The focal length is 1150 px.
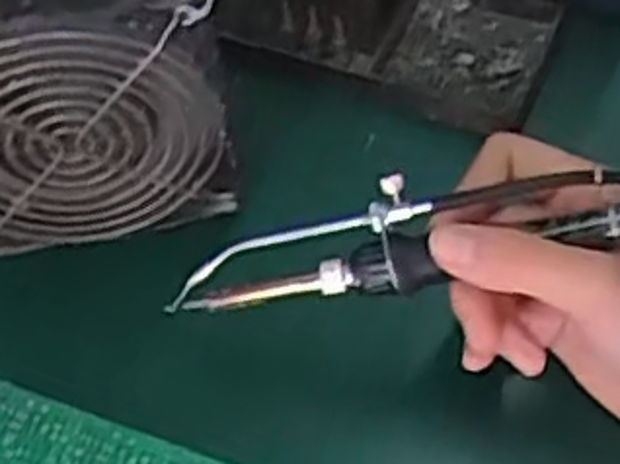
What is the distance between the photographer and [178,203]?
468mm

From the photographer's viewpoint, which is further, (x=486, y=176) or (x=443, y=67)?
(x=443, y=67)

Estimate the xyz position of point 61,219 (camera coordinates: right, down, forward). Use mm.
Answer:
(-99, -5, 466)

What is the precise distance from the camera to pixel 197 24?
1.290 feet

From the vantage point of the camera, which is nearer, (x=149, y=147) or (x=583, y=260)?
(x=583, y=260)

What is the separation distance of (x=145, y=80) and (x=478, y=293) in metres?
0.140

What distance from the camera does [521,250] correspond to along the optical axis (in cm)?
37.0

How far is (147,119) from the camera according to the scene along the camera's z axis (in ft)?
1.405

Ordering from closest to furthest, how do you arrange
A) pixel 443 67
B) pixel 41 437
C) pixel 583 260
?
pixel 583 260
pixel 41 437
pixel 443 67

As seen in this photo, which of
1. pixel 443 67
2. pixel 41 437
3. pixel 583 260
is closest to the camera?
pixel 583 260

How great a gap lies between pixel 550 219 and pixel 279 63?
0.181m

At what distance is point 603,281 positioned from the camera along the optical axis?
36.5cm

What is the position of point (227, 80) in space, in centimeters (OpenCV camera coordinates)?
(-3.8, -7.0, 53.2)

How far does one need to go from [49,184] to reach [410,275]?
15.2 cm

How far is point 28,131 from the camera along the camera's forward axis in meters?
0.423

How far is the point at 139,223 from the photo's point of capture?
18.63 inches

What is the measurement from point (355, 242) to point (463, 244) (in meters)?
0.039

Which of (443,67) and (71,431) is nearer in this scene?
(71,431)

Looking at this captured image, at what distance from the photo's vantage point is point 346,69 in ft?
1.681

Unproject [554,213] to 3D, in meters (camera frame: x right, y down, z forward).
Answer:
(0.082, -0.006, 0.386)

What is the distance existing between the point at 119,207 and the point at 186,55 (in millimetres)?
86

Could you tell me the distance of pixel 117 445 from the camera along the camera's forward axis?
1.345ft

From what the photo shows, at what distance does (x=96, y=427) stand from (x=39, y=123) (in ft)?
0.364
